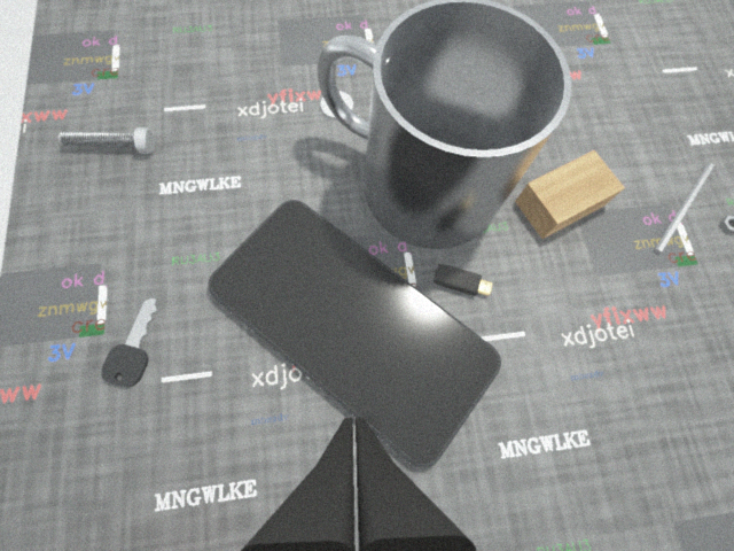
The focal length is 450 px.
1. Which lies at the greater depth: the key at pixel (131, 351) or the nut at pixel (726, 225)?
the nut
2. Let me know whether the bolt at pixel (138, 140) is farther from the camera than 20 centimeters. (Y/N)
Y
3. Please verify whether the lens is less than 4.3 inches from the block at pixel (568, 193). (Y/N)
N
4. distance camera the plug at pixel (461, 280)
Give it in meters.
0.258 meters
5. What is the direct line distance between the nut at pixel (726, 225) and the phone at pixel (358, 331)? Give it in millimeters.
237 millimeters
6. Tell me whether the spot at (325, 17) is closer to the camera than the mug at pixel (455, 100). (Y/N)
N
